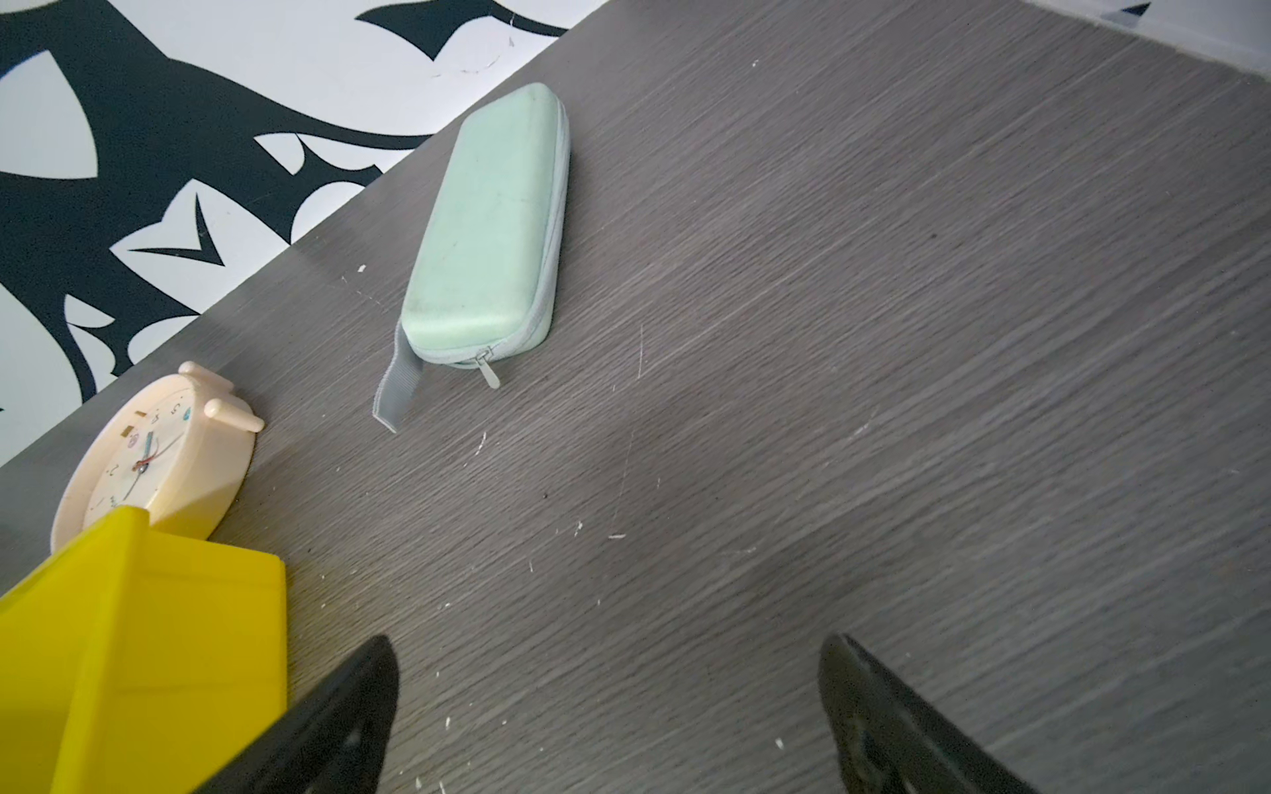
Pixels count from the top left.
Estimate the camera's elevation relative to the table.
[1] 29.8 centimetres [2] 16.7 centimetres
[2] 16.7 centimetres
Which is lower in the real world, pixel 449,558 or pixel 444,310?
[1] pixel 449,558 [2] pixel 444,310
[1] pixel 449,558
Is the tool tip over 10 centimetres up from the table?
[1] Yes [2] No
[2] No
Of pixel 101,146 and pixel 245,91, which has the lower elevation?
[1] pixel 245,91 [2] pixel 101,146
[1] pixel 245,91
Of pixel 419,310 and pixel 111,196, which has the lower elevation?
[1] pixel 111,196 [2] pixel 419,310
[2] pixel 419,310
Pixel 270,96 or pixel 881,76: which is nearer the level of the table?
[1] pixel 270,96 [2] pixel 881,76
[2] pixel 881,76
